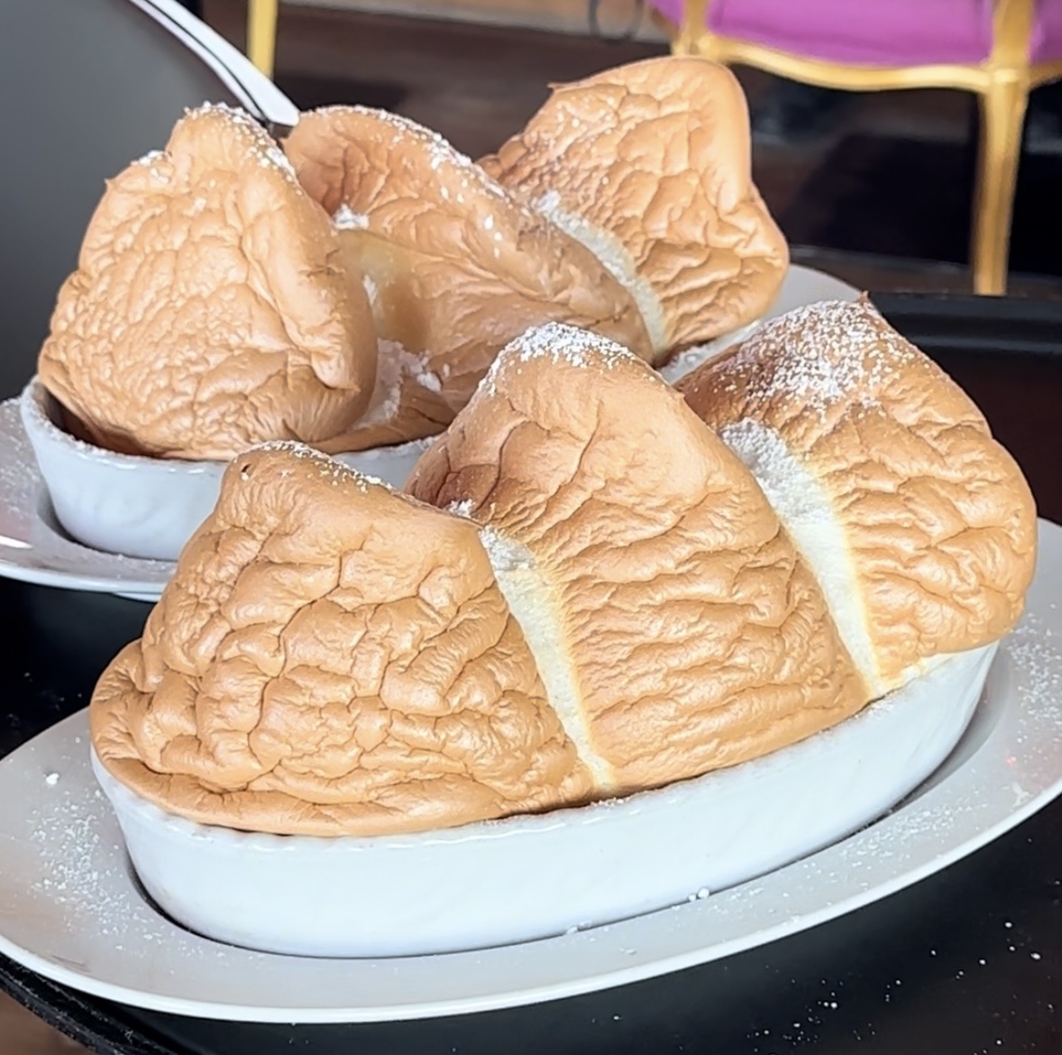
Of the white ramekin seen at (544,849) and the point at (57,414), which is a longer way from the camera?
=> point at (57,414)
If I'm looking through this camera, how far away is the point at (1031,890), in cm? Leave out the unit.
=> 72.4
